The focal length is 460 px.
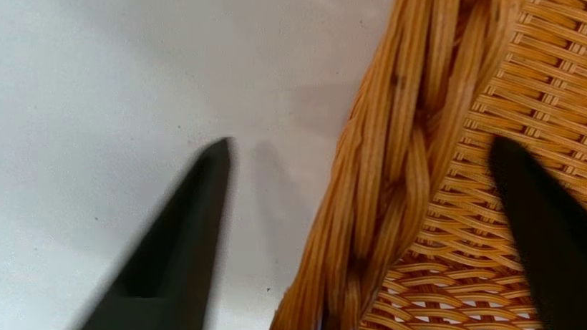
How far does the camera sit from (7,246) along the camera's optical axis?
6.48 inches

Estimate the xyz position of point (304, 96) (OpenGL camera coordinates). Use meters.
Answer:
(0.004, 0.023, -0.154)

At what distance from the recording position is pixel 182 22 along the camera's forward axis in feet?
0.454

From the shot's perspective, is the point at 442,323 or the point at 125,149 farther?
the point at 442,323

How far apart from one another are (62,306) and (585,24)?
0.212 m

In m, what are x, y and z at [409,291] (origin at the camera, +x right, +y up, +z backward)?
(0.045, -0.049, -0.176)

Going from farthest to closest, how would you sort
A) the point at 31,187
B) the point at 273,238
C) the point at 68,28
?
the point at 273,238
the point at 31,187
the point at 68,28

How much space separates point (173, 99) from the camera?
0.488ft

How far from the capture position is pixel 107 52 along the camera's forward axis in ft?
0.459

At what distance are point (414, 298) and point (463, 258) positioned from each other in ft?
0.081

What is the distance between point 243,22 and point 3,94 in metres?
0.073

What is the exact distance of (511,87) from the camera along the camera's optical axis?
0.154 m

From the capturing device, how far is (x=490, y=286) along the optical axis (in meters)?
0.177

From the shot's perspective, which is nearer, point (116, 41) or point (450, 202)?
point (116, 41)

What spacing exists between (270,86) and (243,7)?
0.083ft

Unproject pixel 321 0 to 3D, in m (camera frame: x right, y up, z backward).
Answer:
(0.009, 0.050, -0.140)

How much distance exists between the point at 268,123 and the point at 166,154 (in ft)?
0.115

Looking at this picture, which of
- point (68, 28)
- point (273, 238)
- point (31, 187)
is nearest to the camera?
point (68, 28)

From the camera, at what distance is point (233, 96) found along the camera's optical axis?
15.0 centimetres

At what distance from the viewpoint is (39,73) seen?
0.460 ft

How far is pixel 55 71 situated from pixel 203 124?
0.146 ft

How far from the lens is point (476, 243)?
6.88 inches
